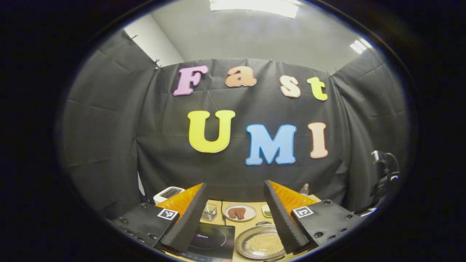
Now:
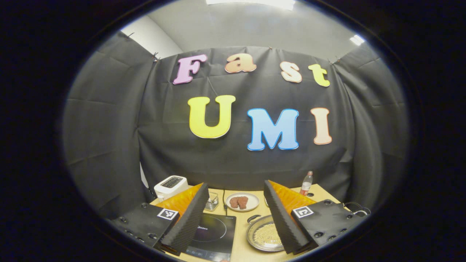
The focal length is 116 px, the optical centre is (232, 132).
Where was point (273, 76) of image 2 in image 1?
[273, 90]
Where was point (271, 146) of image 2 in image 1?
[269, 161]
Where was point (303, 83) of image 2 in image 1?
[302, 97]
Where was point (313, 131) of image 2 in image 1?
[309, 146]
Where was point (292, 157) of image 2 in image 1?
[288, 171]
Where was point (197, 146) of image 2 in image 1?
[196, 159]
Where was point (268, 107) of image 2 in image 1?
[266, 123]
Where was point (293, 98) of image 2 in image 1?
[292, 113]
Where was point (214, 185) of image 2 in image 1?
[212, 196]
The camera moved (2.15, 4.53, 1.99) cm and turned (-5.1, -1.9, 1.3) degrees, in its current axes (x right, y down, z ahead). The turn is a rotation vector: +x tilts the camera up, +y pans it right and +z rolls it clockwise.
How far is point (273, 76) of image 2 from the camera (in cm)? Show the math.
Same point in image 1: (273, 90)
Lens distortion: too large to triangulate
Depth: about 80.7 cm
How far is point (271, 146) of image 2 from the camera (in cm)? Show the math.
Same point in image 1: (269, 161)
Lens distortion: too large to triangulate
Depth: about 78.4 cm
